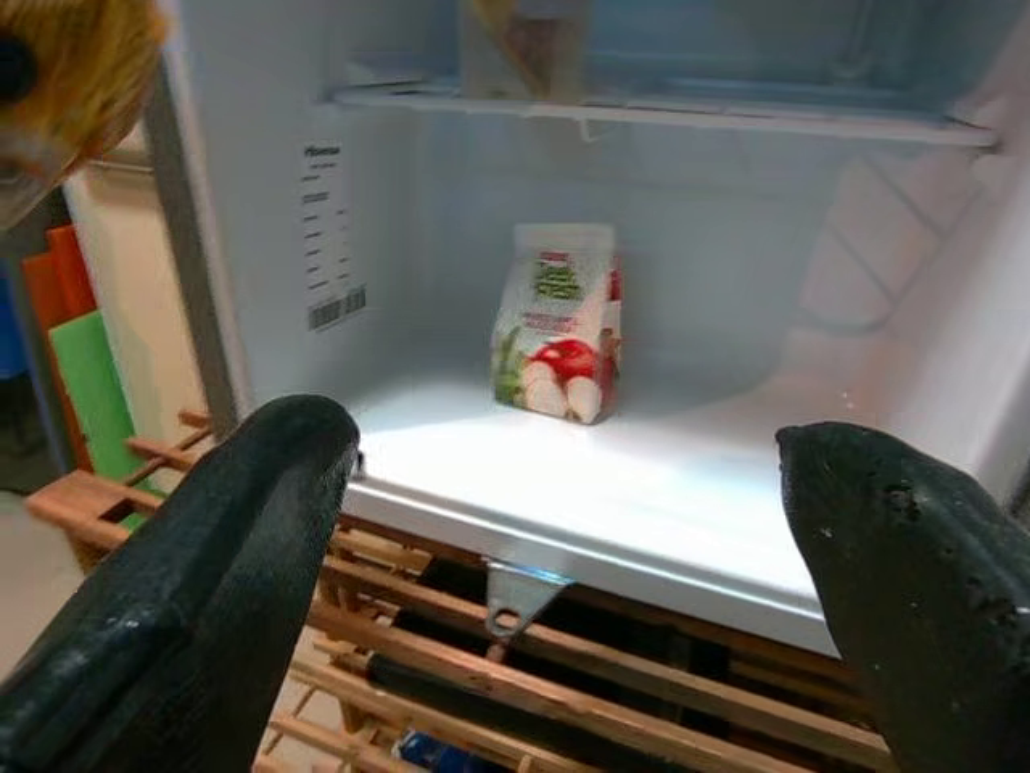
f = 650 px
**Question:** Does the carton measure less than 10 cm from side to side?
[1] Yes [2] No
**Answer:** 1

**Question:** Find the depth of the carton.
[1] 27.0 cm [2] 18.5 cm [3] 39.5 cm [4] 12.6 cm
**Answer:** 3

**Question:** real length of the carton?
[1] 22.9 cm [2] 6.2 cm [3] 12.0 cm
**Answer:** 3

